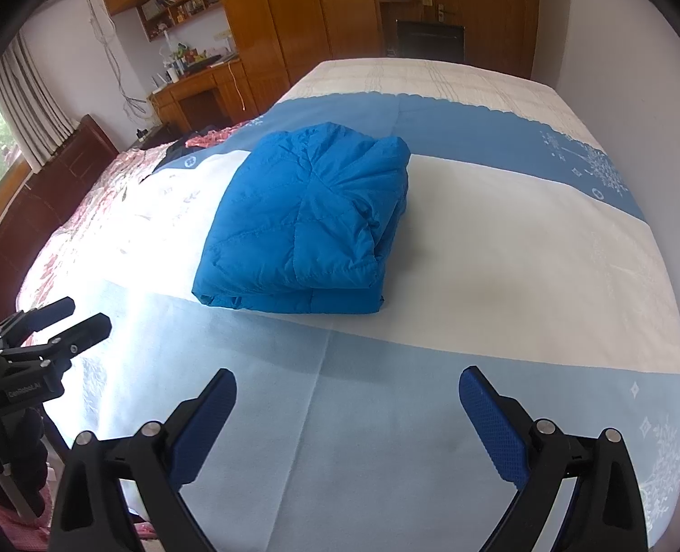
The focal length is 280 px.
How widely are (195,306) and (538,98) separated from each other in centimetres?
116.0

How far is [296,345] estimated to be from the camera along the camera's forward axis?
0.30 metres

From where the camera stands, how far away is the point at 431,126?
0.55 metres

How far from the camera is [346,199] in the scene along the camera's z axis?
0.28 m

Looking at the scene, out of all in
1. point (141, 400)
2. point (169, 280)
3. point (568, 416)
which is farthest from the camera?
point (169, 280)

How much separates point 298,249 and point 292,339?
0.11 metres

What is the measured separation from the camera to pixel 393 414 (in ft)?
0.81

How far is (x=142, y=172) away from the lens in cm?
114.6

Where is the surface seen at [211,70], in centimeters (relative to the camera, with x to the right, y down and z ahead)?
(-110.9, -178.0, 172.9)

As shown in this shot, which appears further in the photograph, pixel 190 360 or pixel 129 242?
pixel 129 242

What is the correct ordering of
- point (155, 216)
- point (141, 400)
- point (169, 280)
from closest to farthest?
point (141, 400), point (169, 280), point (155, 216)

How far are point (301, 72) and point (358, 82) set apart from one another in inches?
57.52

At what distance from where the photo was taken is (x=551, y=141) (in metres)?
0.50

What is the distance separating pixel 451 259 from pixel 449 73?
0.86 metres

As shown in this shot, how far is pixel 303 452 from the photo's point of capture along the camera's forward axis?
0.780 feet

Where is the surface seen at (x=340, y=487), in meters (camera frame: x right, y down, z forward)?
(-0.001, 0.205, 0.215)

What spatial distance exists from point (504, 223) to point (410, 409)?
0.31m

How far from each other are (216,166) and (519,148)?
2.189 ft

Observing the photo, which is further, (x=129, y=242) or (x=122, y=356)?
(x=129, y=242)

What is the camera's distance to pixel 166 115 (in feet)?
6.88

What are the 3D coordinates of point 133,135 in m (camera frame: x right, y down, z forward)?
(-1.980, -1.368, 1.874)

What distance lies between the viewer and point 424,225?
0.38 metres
